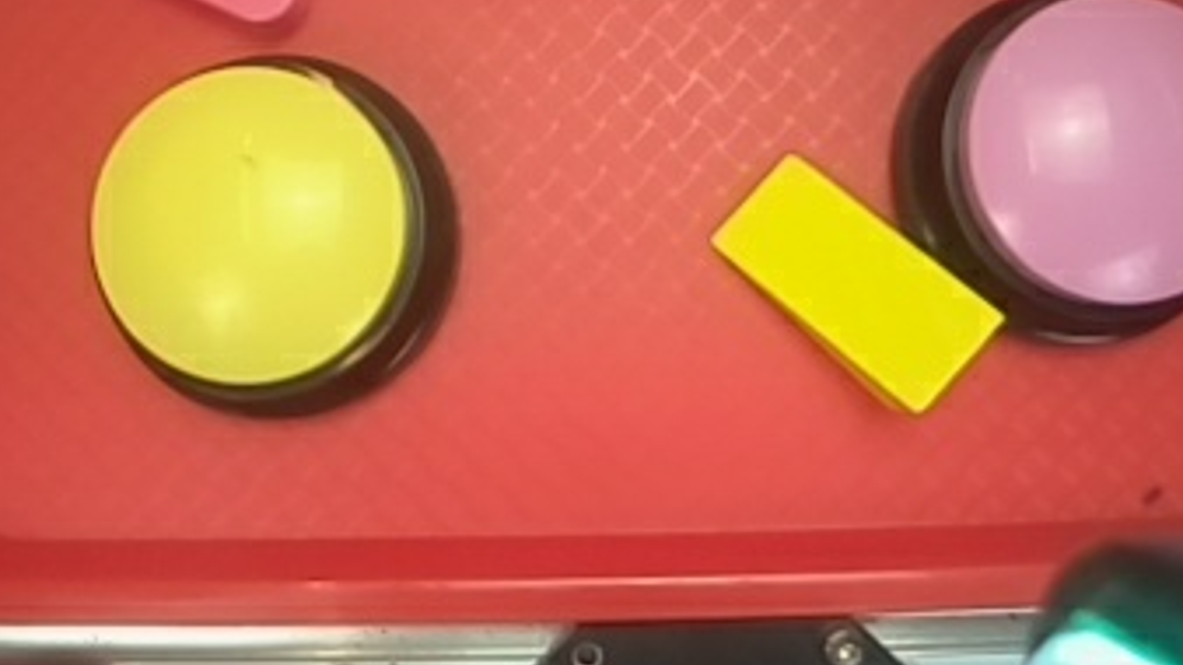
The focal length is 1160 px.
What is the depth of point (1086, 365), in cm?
28.4
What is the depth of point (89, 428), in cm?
27.9
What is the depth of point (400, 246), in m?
0.253
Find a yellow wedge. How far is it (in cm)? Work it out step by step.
Location: (855, 281)
Edge pixels: (749, 196), (962, 373)
Apparent size = sqrt((962 - 749)^2 + (373 - 196)^2) = 277 px
Physical size ≈ 6.5 cm
Distance = focal length * physical size / apparent size = 1160 * 6.5 / 277 = 27.2 cm
